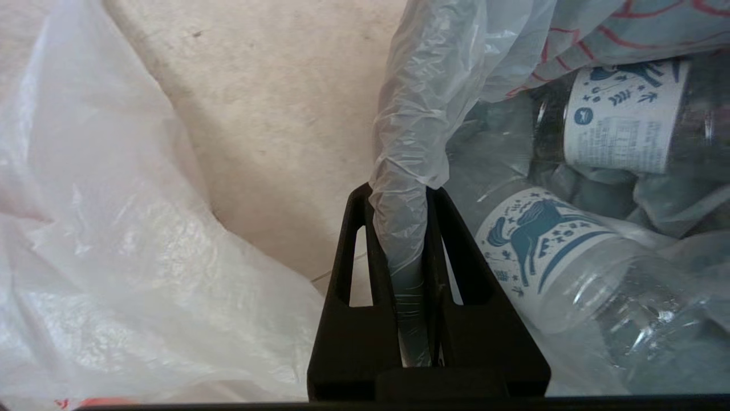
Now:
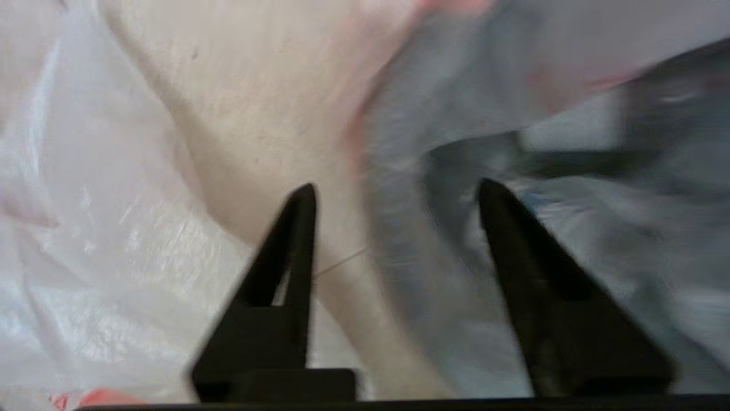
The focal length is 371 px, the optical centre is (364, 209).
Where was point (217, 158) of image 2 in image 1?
[220, 150]
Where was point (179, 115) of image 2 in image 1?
[180, 102]
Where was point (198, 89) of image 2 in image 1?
[200, 73]
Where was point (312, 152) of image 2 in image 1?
[323, 144]
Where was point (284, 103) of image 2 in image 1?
[294, 89]
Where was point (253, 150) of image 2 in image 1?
[260, 141]
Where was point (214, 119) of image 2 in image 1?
[218, 107]
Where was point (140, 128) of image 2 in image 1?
[135, 117]
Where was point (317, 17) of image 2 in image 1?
out of view
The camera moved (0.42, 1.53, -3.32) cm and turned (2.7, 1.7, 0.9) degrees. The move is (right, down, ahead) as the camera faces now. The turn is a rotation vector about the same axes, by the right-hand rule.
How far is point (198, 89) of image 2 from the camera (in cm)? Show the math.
Same point in image 1: (200, 73)
Lens distortion: small
Without the rotation = (200, 73) rotated by (-2.7, -1.7, -0.9) degrees = (187, 93)
Shift in x = 187 − 198 = -11 px
Pixels from centre = 187 − 364 = -177 px
Depth = (focal length × move right − pixels from centre × move ahead) / shift = (371 × 0.42 − (-177) × (-3.32)) / (-11) = (155.82 − 587.64) / (-11) = -431.82 / (-11) = 39.3 cm
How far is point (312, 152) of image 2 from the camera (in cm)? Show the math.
Same point in image 1: (323, 144)
Lens distortion: small
Without the rotation = (323, 144) rotated by (-2.7, -1.7, -0.9) degrees = (311, 162)
Shift in y = 162 − 152 = 10 px
Pixels from centre = 162 − 209 = -47 px
Depth = (focal length × move down − pixels from centre × move ahead) / shift = (371 × 1.53 − (-47) × (-3.32)) / 10 = (567.63 − 156.04) / 10 = 411.59 / 10 = 41.2 cm
